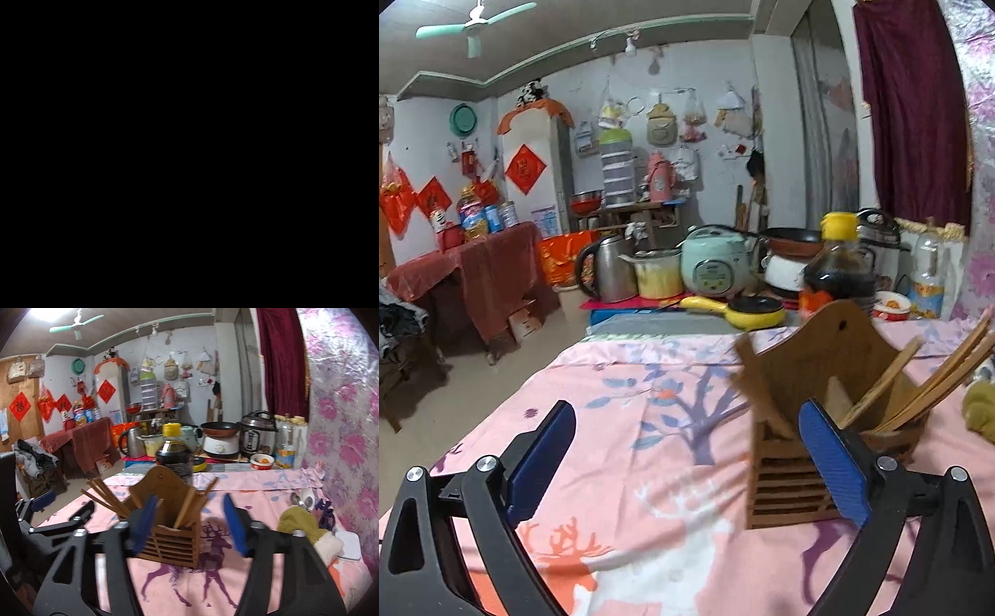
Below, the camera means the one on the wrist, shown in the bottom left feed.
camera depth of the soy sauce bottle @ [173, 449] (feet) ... 0.9
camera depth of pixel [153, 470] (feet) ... 0.8
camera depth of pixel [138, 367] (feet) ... 6.9
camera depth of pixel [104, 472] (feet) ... 6.1
